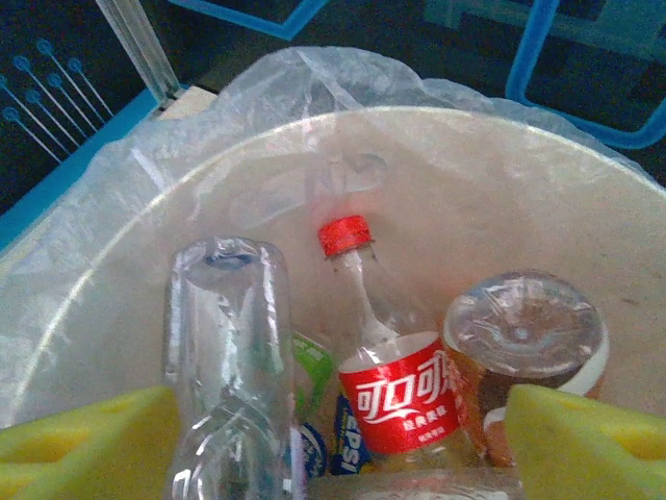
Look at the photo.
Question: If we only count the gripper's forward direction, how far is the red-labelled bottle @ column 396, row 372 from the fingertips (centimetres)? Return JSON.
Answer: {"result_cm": 9.3}

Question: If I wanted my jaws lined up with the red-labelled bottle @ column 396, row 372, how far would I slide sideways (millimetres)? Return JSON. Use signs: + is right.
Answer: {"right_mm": 30}

